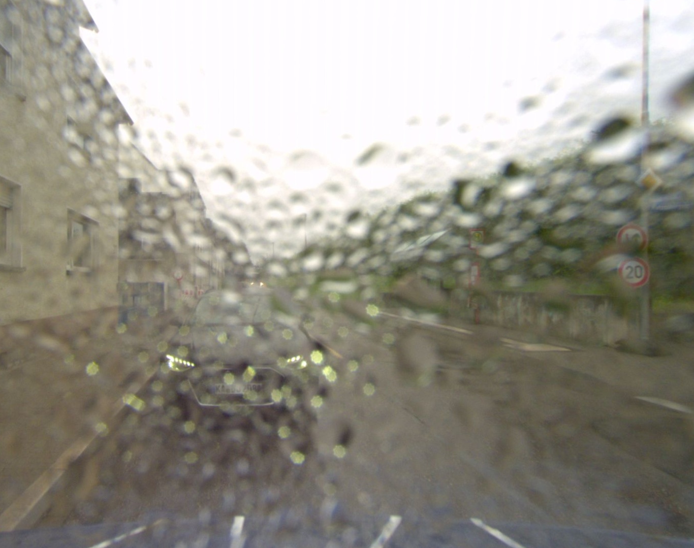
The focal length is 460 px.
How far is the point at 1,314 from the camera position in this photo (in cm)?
602

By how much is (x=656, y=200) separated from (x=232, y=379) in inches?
441

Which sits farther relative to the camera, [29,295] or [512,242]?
[512,242]

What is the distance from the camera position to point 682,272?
473 inches

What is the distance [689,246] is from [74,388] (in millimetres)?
12557

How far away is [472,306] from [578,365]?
21.3 ft

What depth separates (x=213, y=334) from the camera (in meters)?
6.76

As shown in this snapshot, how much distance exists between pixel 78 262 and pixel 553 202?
45.9ft

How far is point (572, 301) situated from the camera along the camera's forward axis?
476 inches

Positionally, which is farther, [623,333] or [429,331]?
[429,331]

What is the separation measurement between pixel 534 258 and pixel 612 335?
681 cm

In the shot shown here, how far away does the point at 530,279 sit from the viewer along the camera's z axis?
17.9 metres

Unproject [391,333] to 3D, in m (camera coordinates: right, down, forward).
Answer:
(1.20, 1.93, 15.61)

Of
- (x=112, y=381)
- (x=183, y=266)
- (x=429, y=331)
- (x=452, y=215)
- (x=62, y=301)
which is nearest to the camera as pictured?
(x=112, y=381)

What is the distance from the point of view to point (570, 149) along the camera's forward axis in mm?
15216

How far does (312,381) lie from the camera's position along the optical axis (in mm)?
5016

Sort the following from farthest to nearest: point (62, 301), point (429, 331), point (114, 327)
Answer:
point (429, 331), point (114, 327), point (62, 301)

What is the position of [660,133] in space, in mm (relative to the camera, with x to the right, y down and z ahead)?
(6476, -3029, 12014)

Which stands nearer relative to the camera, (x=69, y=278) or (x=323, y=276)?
(x=69, y=278)

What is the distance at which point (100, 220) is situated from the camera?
11.1 m

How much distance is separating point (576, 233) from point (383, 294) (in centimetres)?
1164

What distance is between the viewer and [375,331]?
1568cm

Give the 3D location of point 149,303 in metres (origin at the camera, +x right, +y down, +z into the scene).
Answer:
(-8.39, 1.26, 18.09)
